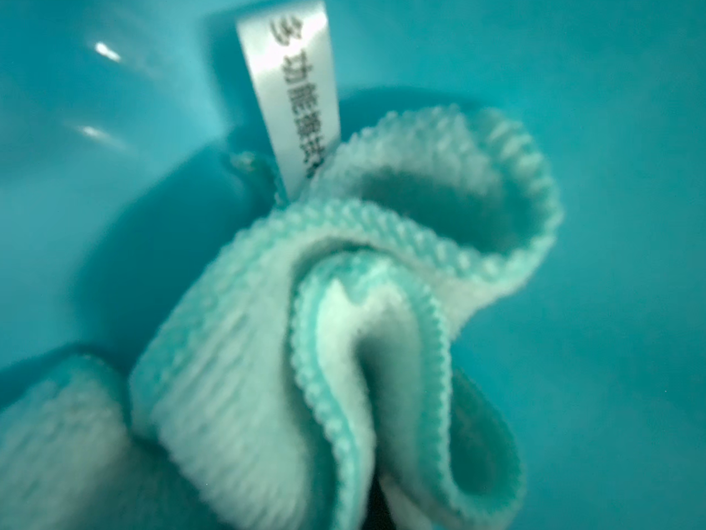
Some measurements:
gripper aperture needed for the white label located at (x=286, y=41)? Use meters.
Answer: 0.013
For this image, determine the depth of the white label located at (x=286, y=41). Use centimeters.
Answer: 6.0
